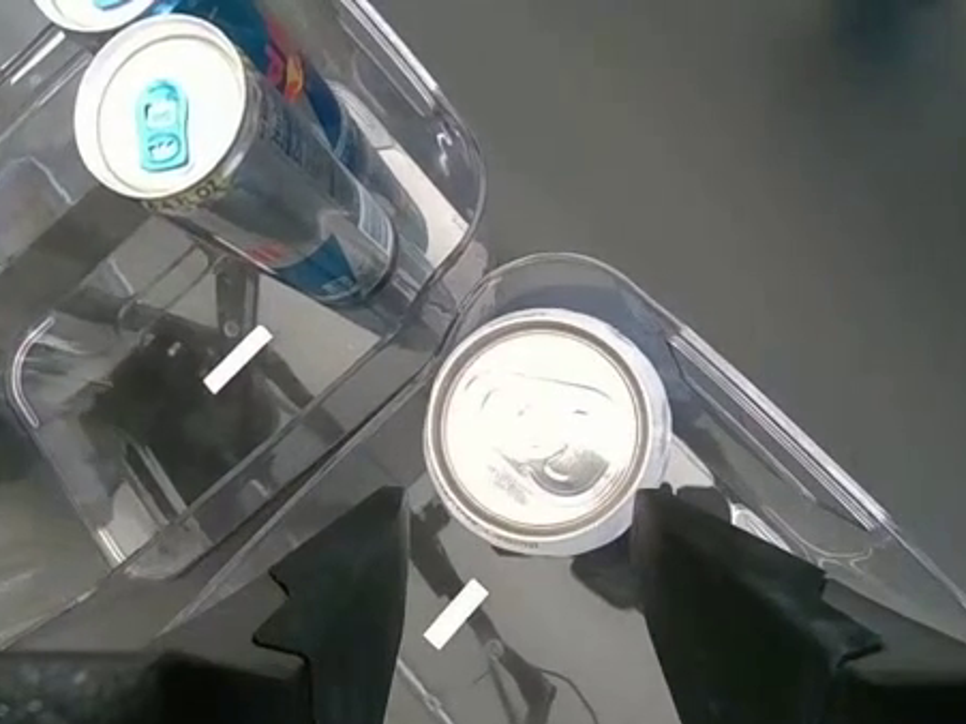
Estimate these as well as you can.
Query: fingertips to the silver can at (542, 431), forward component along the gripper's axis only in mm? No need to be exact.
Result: Around 58mm.
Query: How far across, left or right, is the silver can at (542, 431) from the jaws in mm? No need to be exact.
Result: Right by 10mm.
